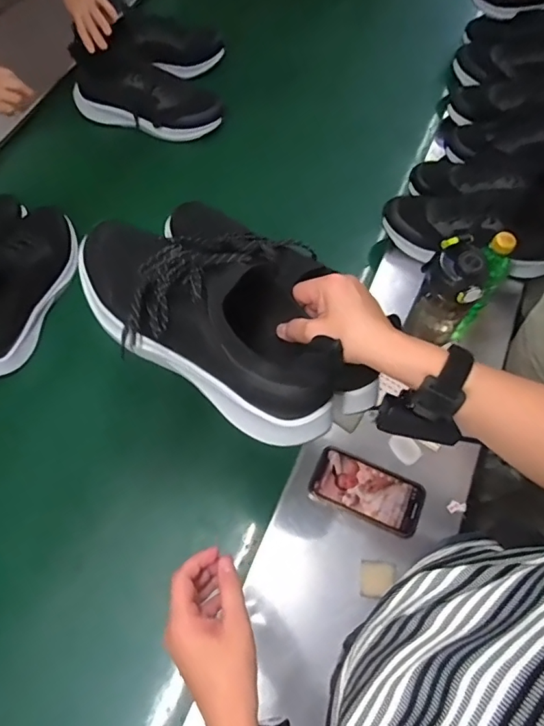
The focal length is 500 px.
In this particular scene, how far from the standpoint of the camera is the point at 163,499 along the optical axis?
30.54 inches

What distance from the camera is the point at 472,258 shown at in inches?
25.30

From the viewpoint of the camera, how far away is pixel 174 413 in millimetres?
789

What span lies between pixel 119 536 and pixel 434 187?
2.590 ft

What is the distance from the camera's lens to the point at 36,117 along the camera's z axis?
41.58 inches

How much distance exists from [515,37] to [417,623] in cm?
122.6

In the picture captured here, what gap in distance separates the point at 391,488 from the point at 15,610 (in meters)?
0.577

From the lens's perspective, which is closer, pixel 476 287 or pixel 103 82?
pixel 476 287

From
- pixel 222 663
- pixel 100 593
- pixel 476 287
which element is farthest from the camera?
pixel 100 593

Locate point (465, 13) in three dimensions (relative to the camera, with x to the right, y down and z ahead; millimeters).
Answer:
(437, -792, 1143)

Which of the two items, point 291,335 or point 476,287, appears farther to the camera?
point 476,287

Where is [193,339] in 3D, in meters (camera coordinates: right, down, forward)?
(-0.070, -0.021, 0.446)

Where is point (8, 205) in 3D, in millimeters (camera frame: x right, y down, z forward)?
(-474, -283, 906)

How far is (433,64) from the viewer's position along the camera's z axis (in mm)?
1162

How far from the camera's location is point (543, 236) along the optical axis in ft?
2.713

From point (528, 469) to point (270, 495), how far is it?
18.03 inches

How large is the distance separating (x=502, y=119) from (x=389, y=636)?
95.4 centimetres

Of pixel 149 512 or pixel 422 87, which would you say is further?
pixel 422 87

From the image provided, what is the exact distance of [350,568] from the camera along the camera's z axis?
68.0cm

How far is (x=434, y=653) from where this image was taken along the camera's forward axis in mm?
295

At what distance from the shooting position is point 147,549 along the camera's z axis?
2.521 feet

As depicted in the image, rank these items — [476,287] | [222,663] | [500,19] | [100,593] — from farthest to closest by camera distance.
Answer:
[500,19] → [100,593] → [476,287] → [222,663]

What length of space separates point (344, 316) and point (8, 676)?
2.357ft
